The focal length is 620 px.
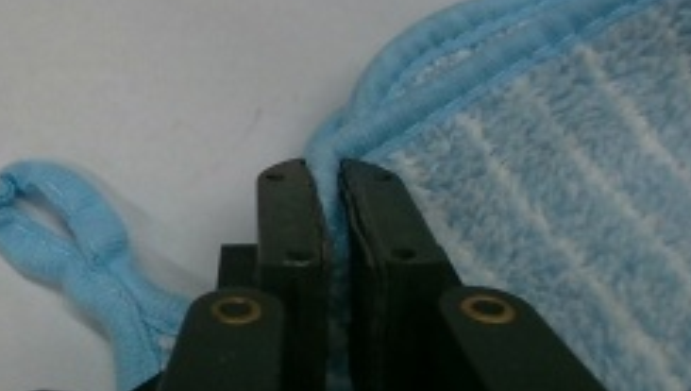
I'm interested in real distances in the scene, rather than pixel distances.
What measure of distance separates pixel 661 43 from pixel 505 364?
3.07 inches

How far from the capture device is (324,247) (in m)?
0.081

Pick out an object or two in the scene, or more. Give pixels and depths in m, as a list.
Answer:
- blue cloth [664,213]: 0.113 m

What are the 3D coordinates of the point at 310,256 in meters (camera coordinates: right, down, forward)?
(-0.005, 0.008, 0.078)

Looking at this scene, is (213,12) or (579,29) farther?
(213,12)

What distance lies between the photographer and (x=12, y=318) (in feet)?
0.351

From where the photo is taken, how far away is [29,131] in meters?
0.119

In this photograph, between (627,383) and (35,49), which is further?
(35,49)

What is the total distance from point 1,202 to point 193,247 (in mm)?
37

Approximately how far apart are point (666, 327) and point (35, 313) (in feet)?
0.349

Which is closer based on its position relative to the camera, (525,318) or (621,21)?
(525,318)

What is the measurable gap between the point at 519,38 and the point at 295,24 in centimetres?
5.4

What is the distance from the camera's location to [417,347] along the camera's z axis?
0.079 meters

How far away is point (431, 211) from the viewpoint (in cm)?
10.2

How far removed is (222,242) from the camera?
120 mm

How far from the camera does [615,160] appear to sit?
11.3cm

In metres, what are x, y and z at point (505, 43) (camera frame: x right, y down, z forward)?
(0.027, -0.026, 0.108)

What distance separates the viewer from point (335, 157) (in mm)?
101
